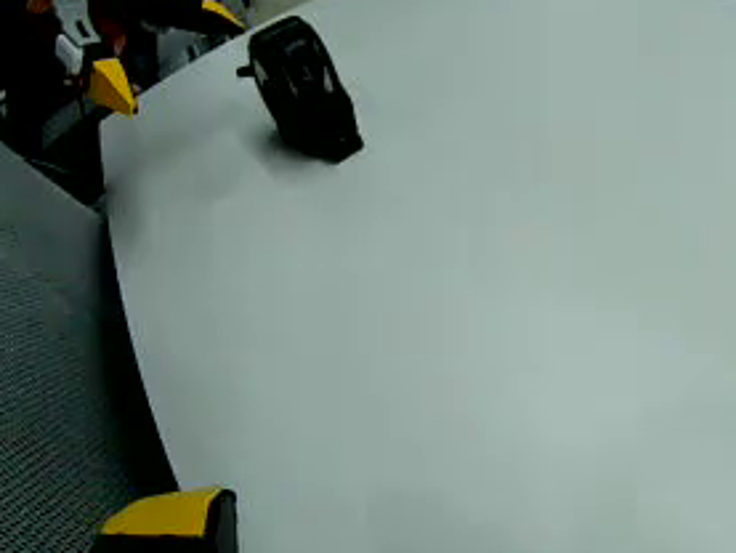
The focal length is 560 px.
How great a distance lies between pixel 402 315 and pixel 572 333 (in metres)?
0.08

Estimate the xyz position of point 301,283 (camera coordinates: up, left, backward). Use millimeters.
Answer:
(-4, 35, -297)

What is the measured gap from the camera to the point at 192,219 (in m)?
0.38

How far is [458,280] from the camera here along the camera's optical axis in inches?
10.28

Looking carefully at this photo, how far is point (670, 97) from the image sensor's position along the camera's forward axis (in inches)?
12.13

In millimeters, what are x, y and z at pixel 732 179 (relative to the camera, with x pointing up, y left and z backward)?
(49, -186, -243)

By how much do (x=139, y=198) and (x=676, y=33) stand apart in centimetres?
45.3

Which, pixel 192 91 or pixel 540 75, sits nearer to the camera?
pixel 540 75

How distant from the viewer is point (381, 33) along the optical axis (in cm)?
51.1

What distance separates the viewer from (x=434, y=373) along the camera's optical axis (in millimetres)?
231

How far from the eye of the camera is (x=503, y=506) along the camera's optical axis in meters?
0.18

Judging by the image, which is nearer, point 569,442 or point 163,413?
point 569,442

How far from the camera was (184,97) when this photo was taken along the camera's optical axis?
1.850ft

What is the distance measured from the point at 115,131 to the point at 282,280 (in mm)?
401

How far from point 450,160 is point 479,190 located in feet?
0.12

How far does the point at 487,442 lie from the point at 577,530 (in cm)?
4.8

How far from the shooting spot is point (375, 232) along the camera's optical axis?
0.30m

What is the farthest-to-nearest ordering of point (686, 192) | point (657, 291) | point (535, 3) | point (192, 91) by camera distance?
point (192, 91)
point (535, 3)
point (686, 192)
point (657, 291)

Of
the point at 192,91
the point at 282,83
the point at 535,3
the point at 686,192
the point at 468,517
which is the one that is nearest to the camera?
the point at 468,517

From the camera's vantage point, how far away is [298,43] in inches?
13.83

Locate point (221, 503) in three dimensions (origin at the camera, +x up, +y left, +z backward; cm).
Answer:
(-4.8, 3.4, -11.3)

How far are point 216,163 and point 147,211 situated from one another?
0.07m

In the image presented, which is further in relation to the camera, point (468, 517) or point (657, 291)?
point (657, 291)
